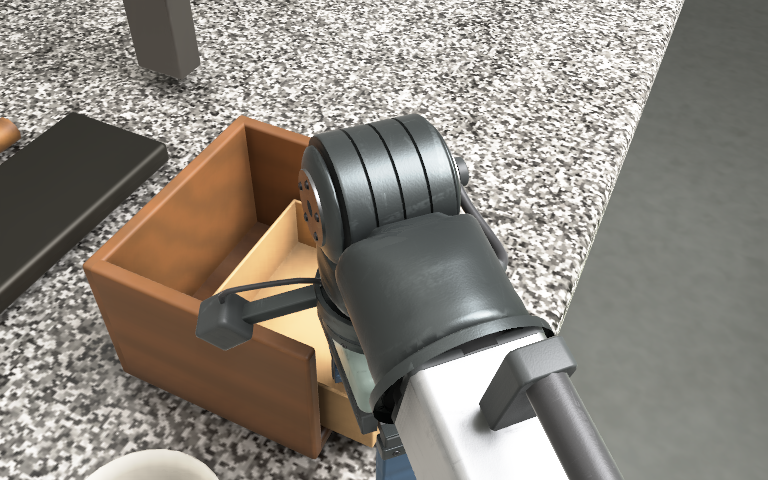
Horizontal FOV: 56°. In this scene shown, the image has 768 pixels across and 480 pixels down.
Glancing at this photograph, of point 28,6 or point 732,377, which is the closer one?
point 28,6

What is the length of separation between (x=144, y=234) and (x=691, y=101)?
2.386m

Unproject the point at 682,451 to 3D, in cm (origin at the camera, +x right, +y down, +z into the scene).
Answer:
(64.8, 45.9, 157.3)

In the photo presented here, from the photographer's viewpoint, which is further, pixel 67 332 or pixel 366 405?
pixel 67 332

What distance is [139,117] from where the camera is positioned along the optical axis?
0.836 metres

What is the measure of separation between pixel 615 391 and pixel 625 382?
0.038 metres

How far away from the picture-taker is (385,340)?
0.293m

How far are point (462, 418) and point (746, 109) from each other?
2588mm

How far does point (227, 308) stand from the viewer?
15.64 inches

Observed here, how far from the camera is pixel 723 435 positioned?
5.259 ft

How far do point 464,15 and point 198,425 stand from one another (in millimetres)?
703

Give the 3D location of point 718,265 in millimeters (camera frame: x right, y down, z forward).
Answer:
(908, 69, 1967)

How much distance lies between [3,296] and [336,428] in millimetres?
318

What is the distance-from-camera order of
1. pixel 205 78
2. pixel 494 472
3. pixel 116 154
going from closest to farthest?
1. pixel 494 472
2. pixel 116 154
3. pixel 205 78

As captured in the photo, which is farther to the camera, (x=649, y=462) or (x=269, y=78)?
(x=649, y=462)

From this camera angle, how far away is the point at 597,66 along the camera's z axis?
940mm

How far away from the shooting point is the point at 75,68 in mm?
903

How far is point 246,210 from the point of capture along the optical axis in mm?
672

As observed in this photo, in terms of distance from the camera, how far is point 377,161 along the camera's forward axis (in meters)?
0.326

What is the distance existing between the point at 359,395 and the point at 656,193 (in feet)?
6.451

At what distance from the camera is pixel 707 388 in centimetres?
168.8

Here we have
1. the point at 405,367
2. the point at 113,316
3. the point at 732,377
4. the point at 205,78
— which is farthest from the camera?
the point at 732,377

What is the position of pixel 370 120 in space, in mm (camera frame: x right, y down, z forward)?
(-16, -139, 844)
